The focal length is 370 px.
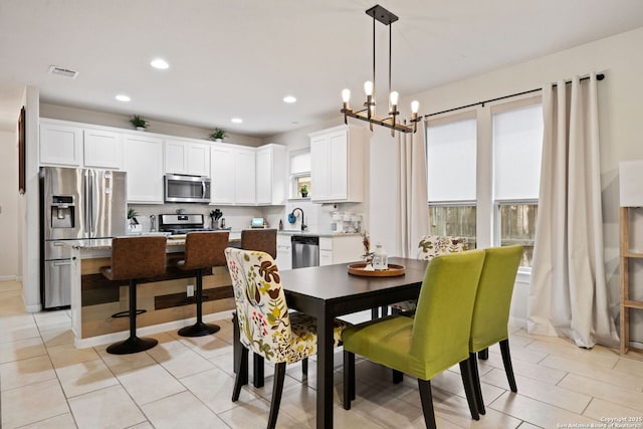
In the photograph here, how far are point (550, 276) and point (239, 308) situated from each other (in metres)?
2.96

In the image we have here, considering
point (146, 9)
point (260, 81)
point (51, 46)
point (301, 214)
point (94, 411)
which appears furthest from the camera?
point (301, 214)

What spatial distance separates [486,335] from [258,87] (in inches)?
141

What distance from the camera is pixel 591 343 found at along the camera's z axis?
3.14 metres

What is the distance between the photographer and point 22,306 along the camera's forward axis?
4.65 m

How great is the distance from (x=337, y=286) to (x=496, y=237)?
8.43ft

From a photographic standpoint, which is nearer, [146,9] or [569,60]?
[146,9]

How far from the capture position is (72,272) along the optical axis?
11.2ft

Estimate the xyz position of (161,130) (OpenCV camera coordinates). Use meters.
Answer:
(-2.64, -1.39, 6.02)

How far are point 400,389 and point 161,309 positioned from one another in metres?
2.43

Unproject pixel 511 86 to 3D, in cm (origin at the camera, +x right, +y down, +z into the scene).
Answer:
(196, -131, 376)

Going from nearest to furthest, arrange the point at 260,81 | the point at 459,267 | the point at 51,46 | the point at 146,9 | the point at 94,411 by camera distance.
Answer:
the point at 459,267
the point at 94,411
the point at 146,9
the point at 51,46
the point at 260,81

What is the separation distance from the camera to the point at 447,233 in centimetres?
446

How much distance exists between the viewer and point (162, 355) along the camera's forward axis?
301 centimetres

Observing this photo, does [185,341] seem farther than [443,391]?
Yes

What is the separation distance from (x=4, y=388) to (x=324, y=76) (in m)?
3.80

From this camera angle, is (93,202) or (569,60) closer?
(569,60)

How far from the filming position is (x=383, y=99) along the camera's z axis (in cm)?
484

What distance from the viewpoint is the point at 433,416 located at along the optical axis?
5.83ft

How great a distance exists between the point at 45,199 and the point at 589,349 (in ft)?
19.5

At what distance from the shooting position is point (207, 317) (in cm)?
393

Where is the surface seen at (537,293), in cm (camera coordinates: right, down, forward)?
(207, 76, 351)

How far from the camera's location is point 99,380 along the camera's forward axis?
2.55 m
